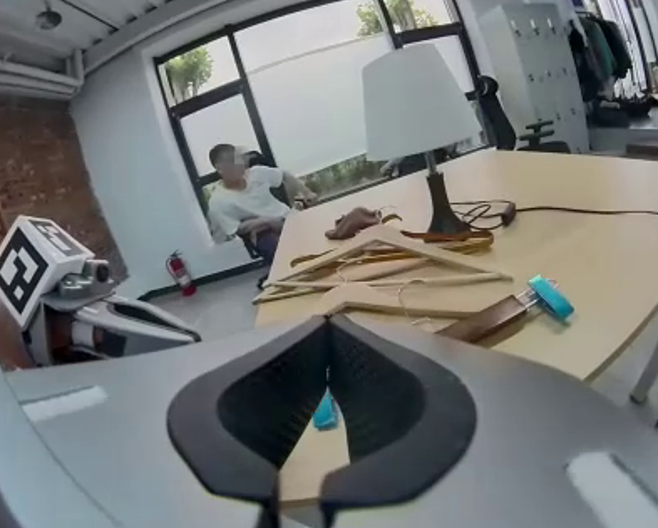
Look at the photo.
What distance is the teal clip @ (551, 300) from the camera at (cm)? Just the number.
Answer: 23.6
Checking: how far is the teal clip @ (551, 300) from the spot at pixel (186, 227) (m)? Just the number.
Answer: 2.810
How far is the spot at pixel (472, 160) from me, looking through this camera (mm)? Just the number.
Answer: 917
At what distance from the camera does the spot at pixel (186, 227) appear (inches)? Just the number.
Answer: 95.4
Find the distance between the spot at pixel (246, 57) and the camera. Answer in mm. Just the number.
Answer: 1927
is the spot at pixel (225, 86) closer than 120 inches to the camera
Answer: Yes.
